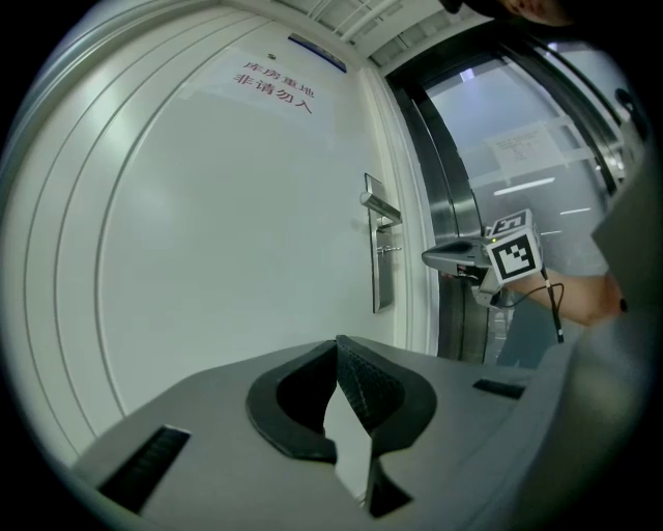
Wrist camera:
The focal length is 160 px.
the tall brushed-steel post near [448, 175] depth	61 cm.
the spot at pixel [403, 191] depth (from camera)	40 cm.
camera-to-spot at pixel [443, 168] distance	62 cm.
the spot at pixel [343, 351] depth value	9 cm.
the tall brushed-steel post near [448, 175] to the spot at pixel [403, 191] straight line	47 cm.
